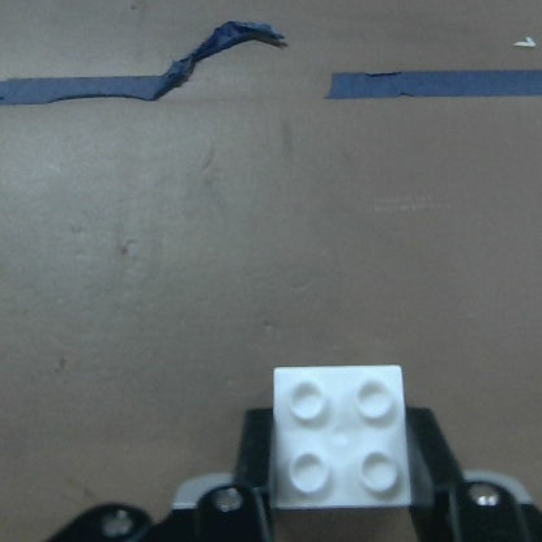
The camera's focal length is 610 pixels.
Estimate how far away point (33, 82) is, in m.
0.208
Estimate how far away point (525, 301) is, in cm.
18.0
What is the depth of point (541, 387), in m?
0.171
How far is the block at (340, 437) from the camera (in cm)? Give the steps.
Real span ≈ 3.1 cm
Opposite edges: (339, 367), (341, 507)
Span in the image = √((341 − 339)² + (507 − 367)²) = 140 px
Depth = focal length × real span / span in the image = 610 × 3.1 / 140 = 13.5 cm
